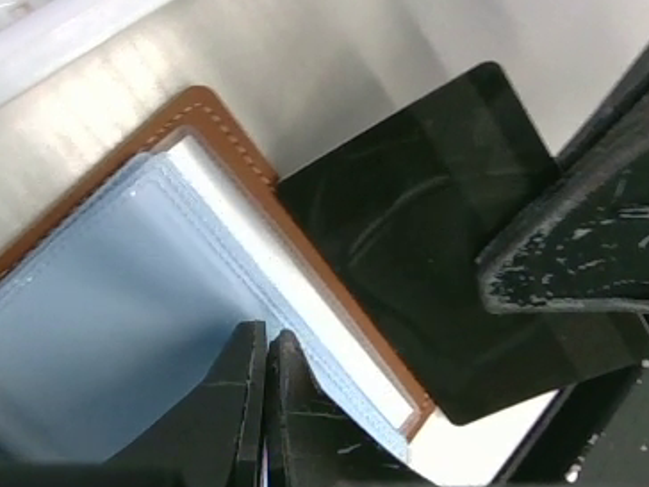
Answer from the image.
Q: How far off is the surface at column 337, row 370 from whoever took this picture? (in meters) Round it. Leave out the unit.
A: 0.17
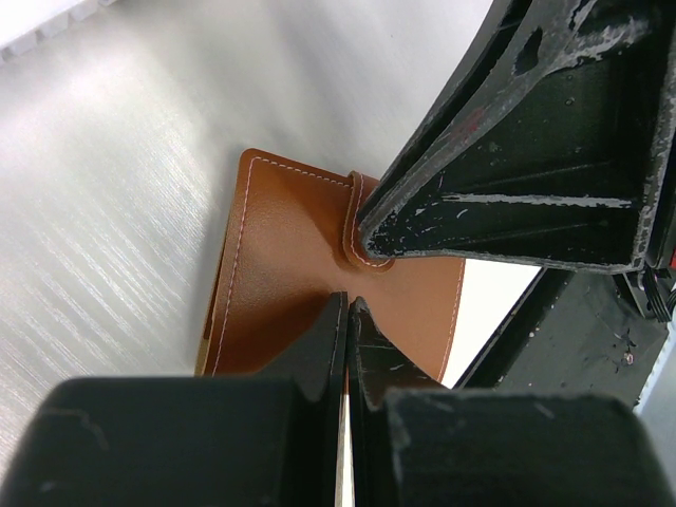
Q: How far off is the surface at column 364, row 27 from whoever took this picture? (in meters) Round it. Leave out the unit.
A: 0.17
